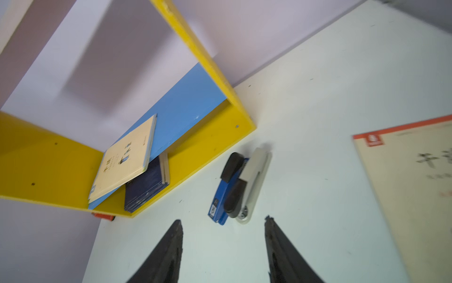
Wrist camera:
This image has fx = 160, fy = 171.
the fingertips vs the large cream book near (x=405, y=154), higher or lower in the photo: lower
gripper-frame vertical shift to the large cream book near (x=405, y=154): down: 3.5 centimeters
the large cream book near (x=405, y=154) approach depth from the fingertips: 13.6 centimeters
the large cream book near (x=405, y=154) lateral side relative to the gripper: right
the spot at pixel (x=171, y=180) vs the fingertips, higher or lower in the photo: higher
